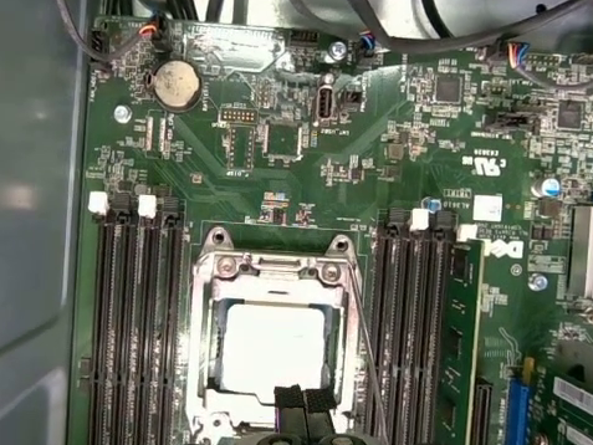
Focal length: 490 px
> Tell me how far into the scene the point at (478,261) sits, measured from the camera. Use inches. Format: JSON
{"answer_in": 7.8}
> dist the point at (206,173) to the cpu cover at (208,322)? Use inches. Format: JSON
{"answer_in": 2.6}
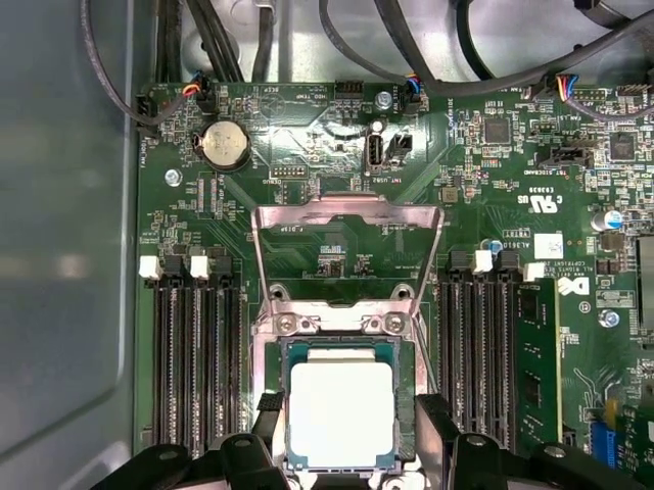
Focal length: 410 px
> Tell me how far into the scene the point at (518,245) sits, measured from the camera. Use inches. Format: JSON
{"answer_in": 7.1}
> dist the point at (540,348) to the cpu at (340,409)? Use inches. Format: JSON
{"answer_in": 3.3}
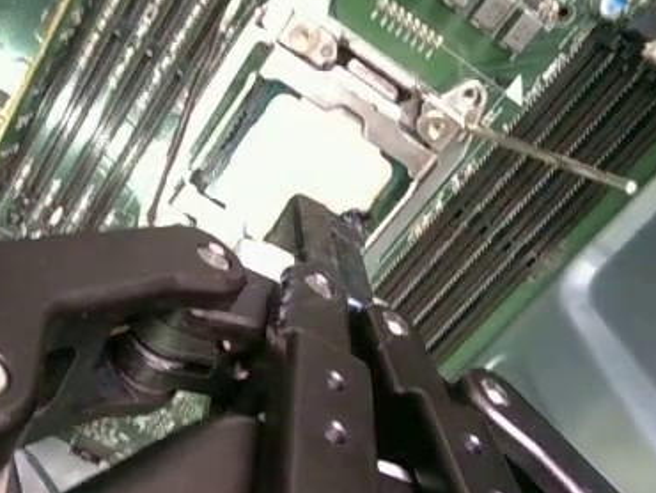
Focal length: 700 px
> Tell me how far into the scene the cpu at (293,158) sits, measured from the camera. Use inches. Format: JSON
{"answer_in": 8.2}
> dist the thin locking lever rod at (550,155) to the cover at (311,36)? Use inches. Format: JSON
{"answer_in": 2.8}
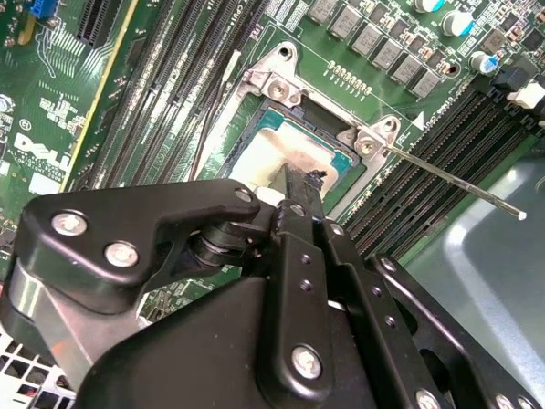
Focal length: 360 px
> Tell me how far into the scene the cpu at (288,153) sits, measured from the camera. Use inches. Format: JSON
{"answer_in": 6.3}
> dist the point at (31,313) to the cpu at (288,153)? Use inches. Format: JSON
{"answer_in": 4.5}
